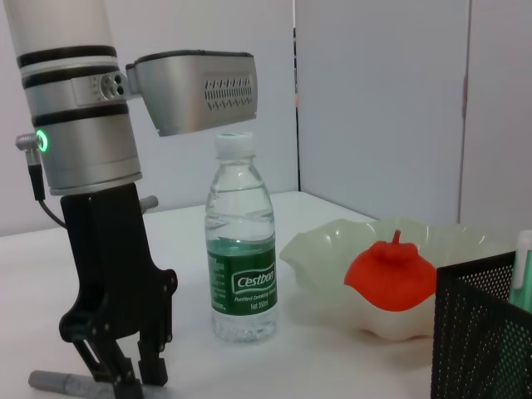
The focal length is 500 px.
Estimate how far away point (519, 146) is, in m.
0.524
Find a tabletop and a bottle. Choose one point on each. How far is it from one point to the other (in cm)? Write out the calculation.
Tabletop: at (50, 345), depth: about 44.6 cm
Bottle: at (241, 258), depth: about 41.0 cm
Difference across the image: about 18.7 cm
Depth difference = 44.6 - 41.0 = 3.6 cm
Total distance = sqrt(difference across the image^2 + depth difference^2) = sqrt(18.7^2 + 3.6^2) = 19.0 cm
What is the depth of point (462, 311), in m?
0.281
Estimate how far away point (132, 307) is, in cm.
31.8
